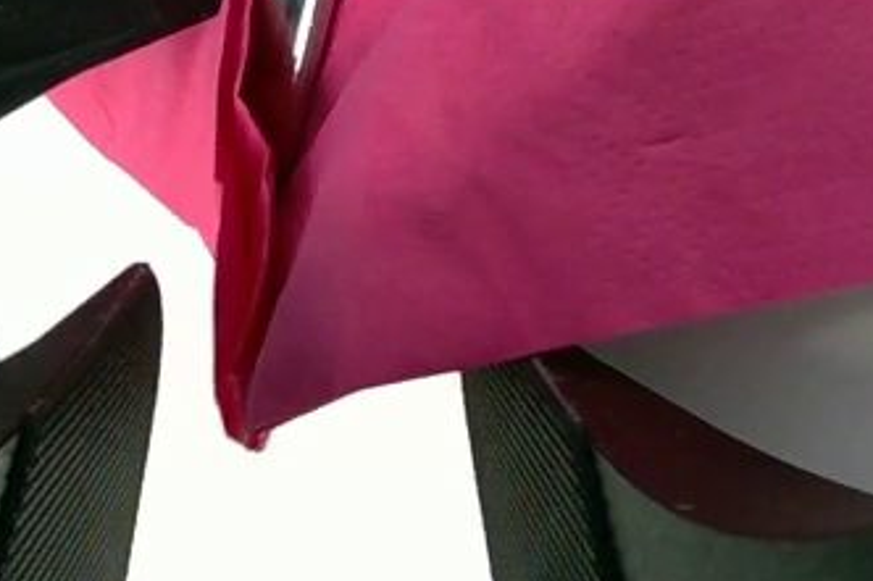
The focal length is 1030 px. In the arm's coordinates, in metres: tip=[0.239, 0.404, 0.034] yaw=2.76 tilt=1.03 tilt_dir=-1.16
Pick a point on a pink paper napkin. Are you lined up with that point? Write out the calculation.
Pink paper napkin: pixel (637, 93)
Going straight down, the gripper lands at: (302, 296)
Gap right in the image ≈ 0.049 m
Gap up in the image ≈ 0.035 m
Image right, in the arm's axes = (cos(yaw), sin(yaw)) = (cos(2.76), sin(2.76)) = (-0.928, 0.372)
Image up, in the arm's axes = (-sin(yaw), cos(yaw)) = (-0.372, -0.928)
Move = gap right × image right + gap up × image up = 0.049 × (-0.928, 0.372) + 0.035 × (-0.372, -0.928) = (-0.058, -0.014) m
Target = tip + move = (0.239, 0.404) + (-0.058, -0.014) = (0.181, 0.390) m
Length of the move = √((-0.058)² + (-0.014)²) = 0.060 m
Lined up (within 0.02 m)? 0.060 ≥ 0.02, so no
